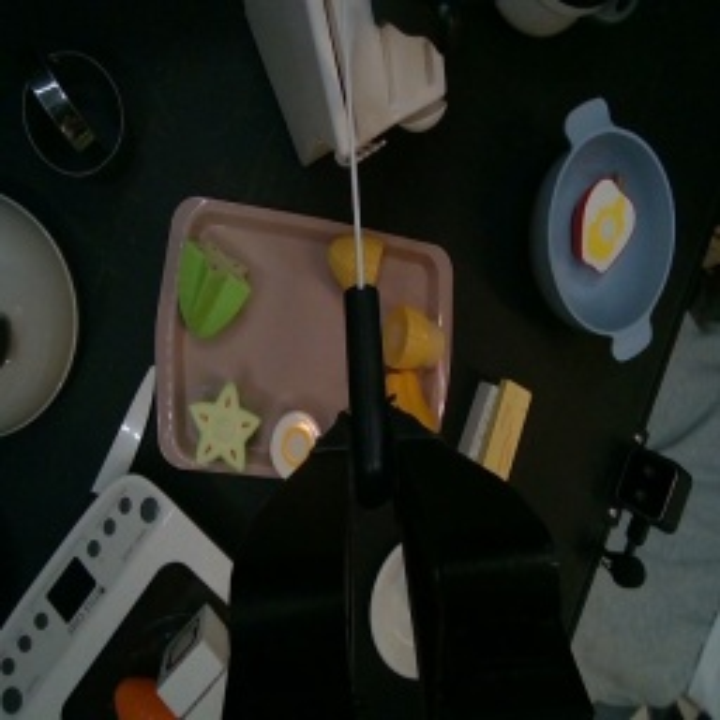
Input: What's the range from the camera to pixel 223,555?
Output: Approximately 31.0 centimeters.
Input: Distance between the pink tray at 426,268 and pixel 91,40 please
Output: Approximately 27.4 centimeters.
Input: Checking: how far is the pink tray at 426,268 from my camera right now?
Output: Approximately 36.5 centimeters.
Input: ok so pixel 91,40 and pixel 479,26, which one is further away from the camera in this shot
Output: Pixel 479,26.
Input: I want to know how far pixel 457,372 is from the camera.
Output: Approximately 38.1 centimeters.
Input: Pixel 268,330 and pixel 316,513: which is further from the camera?
Output: Pixel 268,330.
Input: what is distance of pixel 23,156 to the camera
Output: Approximately 29.6 centimeters.
